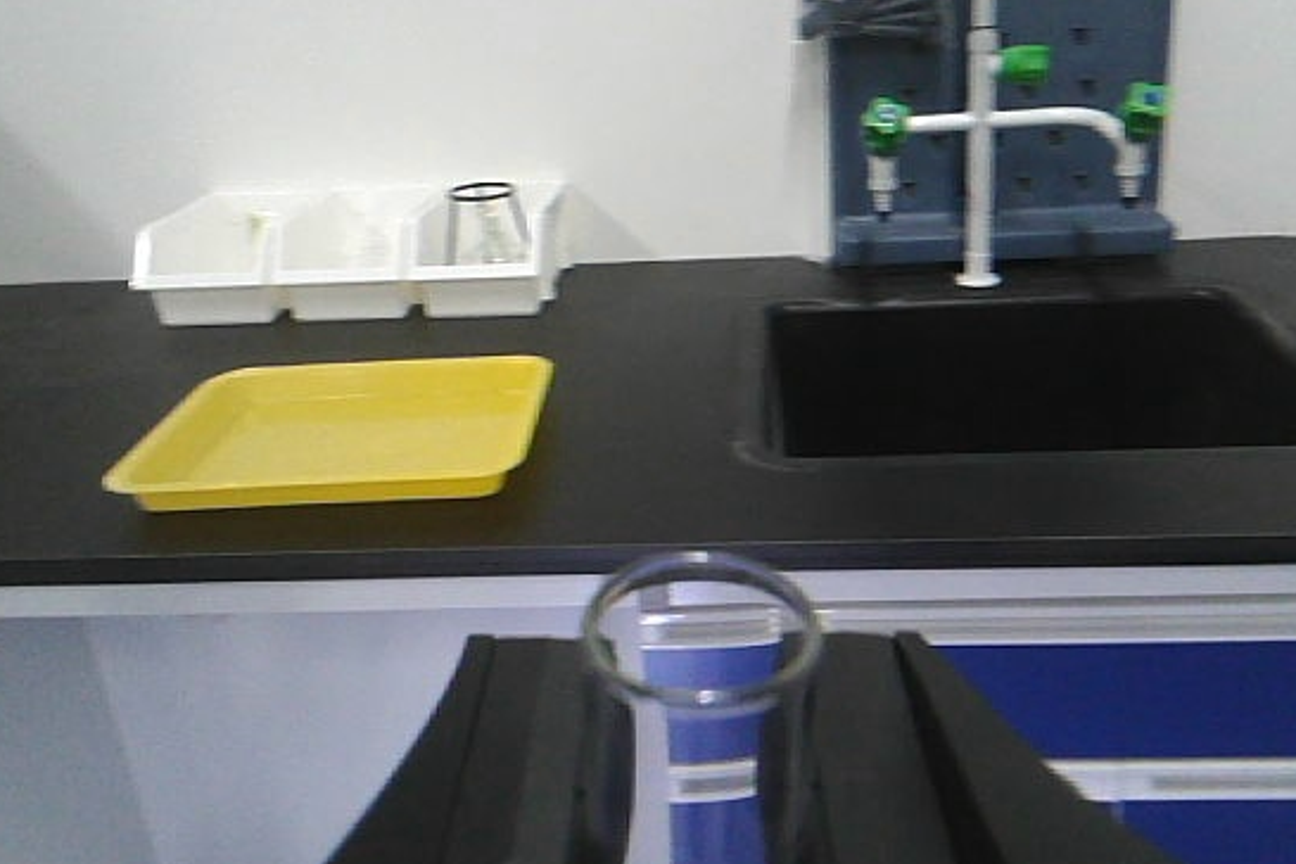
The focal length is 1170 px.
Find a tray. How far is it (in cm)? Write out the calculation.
Position in the image: (442, 426)
Opposite edges: (141, 441), (535, 424)
Apparent span = √((535 − 141)² + (441 − 424)²) = 394 px
Real span ≈ 33.5 cm
Distance from the camera = focal length × real span / apparent span = 1170 × 33.5 / 394 = 99.5 cm
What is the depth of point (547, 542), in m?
0.861
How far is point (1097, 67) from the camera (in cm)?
139.0
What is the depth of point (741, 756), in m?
0.104
